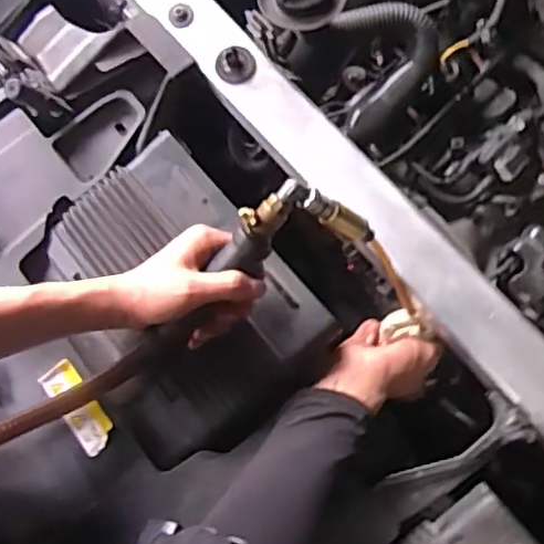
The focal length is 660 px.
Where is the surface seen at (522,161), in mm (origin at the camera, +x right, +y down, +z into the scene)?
(237, -104, 631)

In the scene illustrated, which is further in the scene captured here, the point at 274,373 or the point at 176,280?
the point at 274,373

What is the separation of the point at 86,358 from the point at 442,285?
0.980 feet

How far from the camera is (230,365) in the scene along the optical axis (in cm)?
51.8

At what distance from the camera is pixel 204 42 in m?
0.591

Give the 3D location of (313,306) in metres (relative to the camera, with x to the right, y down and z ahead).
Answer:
(0.033, 0.028, 0.522)

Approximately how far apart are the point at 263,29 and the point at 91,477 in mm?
396

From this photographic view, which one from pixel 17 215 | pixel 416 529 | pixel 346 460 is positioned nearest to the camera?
pixel 346 460

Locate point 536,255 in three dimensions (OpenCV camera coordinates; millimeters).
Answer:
(239, -14, 602)

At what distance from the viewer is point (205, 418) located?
514 millimetres

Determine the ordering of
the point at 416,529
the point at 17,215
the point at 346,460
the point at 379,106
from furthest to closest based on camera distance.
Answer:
the point at 379,106 → the point at 17,215 → the point at 416,529 → the point at 346,460

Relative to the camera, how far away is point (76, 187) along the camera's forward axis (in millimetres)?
583

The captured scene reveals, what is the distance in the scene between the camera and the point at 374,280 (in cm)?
65.6

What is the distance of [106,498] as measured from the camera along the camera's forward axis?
1.688 ft

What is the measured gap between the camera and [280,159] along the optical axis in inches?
22.63

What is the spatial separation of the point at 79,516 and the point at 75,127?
1.111 feet

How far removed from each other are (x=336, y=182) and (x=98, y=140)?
23.0 cm

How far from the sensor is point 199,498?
0.495 metres

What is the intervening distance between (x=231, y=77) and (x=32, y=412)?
1.071ft

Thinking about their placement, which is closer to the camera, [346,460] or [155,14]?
[346,460]

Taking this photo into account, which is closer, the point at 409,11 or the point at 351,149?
the point at 351,149

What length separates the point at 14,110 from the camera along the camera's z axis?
0.611m

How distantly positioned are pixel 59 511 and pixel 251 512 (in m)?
0.204
